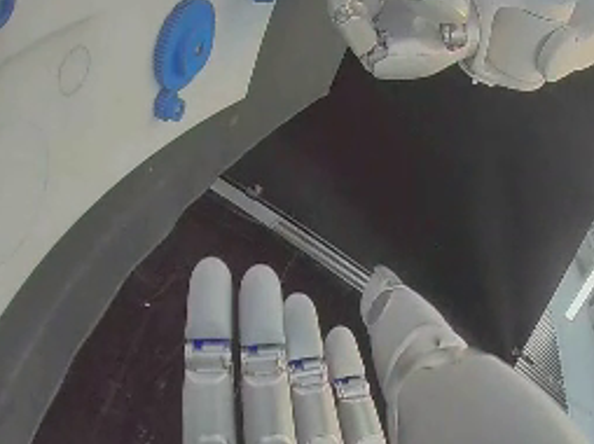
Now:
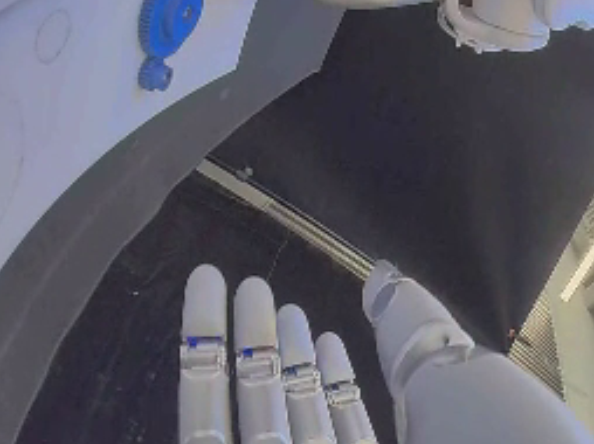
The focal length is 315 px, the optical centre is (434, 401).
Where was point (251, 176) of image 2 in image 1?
[260, 194]
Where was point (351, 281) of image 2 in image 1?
[353, 295]
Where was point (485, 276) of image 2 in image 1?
[488, 295]
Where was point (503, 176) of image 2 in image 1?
[507, 196]
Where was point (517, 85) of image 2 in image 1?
[520, 106]
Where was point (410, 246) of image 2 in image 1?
[415, 264]
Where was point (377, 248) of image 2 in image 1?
[383, 266]
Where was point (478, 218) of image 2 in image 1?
[481, 237]
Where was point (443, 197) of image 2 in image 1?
[447, 217]
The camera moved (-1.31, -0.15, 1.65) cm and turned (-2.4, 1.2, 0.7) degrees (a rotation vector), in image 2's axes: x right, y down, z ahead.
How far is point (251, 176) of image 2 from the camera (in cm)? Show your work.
In image 1: (260, 194)
Lens distortion: too large to triangulate
Depth by eye ≈ 78.3 cm
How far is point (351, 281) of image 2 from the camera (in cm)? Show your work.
In image 1: (353, 295)
Lens distortion: too large to triangulate
Depth by eye ≈ 101.6 cm
